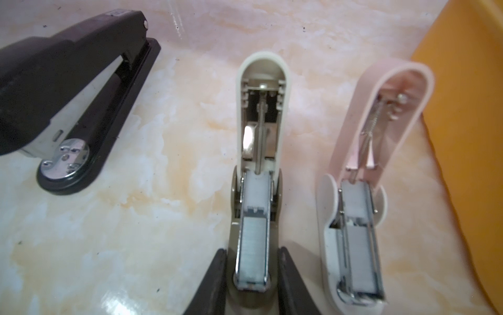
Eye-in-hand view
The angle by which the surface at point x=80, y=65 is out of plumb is 4 deg.
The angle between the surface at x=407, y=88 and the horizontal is 68 deg.
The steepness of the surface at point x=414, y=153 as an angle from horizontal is 0 deg.
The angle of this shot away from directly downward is 28 deg.
